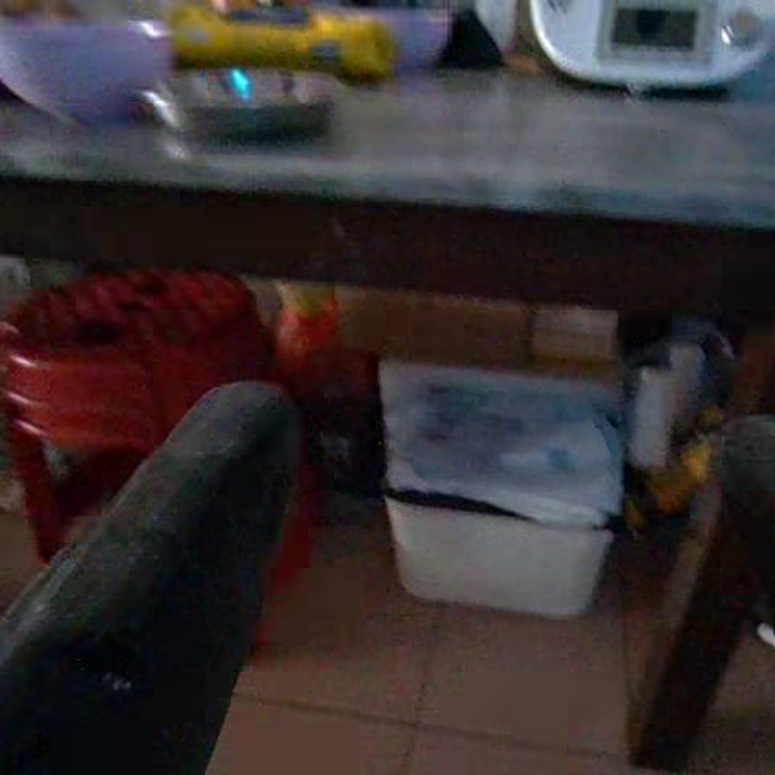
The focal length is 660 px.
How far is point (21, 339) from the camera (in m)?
0.74
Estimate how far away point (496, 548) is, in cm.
89.5
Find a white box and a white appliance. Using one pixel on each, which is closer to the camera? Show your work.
White box: pixel (472, 557), depth ≈ 91.7 cm
White appliance: pixel (636, 44), depth ≈ 71.6 cm
Compare the depths: 71.6 < 91.7
Answer: white appliance
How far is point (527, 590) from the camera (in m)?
0.94
